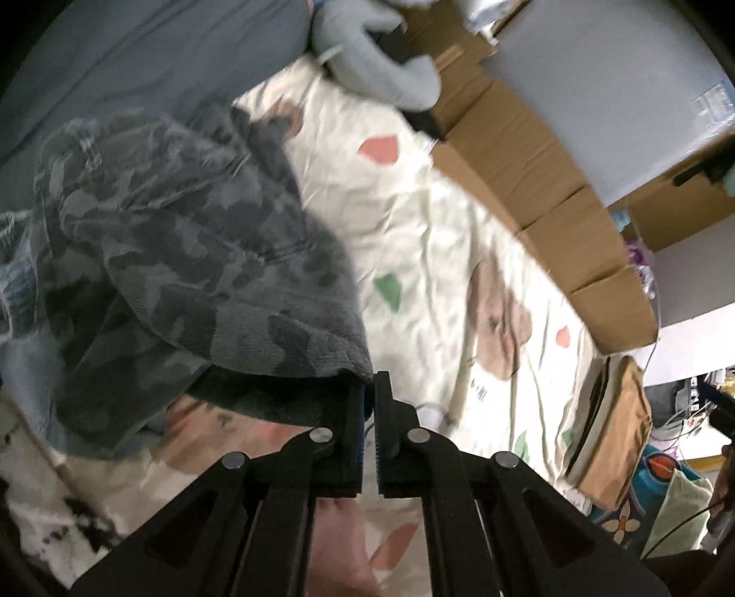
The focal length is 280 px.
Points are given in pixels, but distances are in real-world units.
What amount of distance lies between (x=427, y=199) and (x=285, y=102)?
0.957 ft

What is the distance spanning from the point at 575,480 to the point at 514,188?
0.667 metres

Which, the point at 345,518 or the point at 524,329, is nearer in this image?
the point at 345,518

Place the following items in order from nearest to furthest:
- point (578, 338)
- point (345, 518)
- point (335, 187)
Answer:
1. point (345, 518)
2. point (335, 187)
3. point (578, 338)

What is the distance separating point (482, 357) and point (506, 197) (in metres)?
0.395

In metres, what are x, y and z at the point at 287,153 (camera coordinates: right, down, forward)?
(-0.111, -0.215, 0.346)

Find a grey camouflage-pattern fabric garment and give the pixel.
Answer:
(193, 257)

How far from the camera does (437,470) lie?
63 mm

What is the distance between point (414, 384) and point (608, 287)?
561 millimetres

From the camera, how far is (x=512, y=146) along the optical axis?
0.486 metres

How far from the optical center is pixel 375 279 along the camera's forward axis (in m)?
0.394

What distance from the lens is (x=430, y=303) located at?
418 millimetres

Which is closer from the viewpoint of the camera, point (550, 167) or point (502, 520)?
point (502, 520)

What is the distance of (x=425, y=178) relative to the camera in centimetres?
46.6

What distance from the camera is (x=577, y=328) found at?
0.572 metres

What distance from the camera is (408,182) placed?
1.457ft

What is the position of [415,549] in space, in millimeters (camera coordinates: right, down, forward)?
(73, 363, 305)

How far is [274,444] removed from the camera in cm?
28.7
